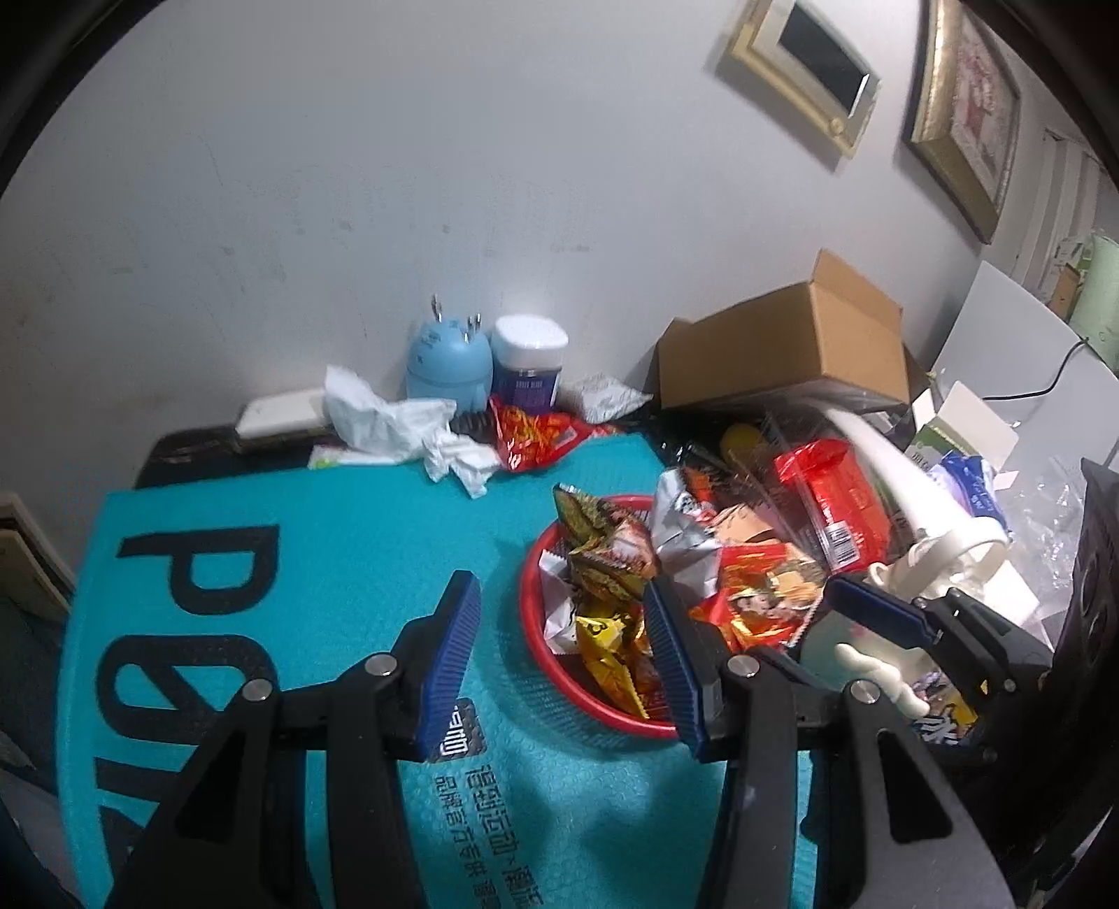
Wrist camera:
Query: What depth does the camera see the round red plastic basket at?
Result: 19.6 centimeters from the camera.
Query: Hey, how wide's the white-lidded jar?
Result: Looks like 6.8 centimeters.
Query: Give me the direct distance from the red snack bag located at (857, 525) to the cardboard box located at (825, 335).
Result: Best guess: 17.5 centimeters.
Query: Find the distance between the cardboard box located at (825, 335) and the camera.
Result: Estimated at 30.3 centimeters.
Query: Camera-to-white-lidded jar range?
Result: About 38.8 centimeters.
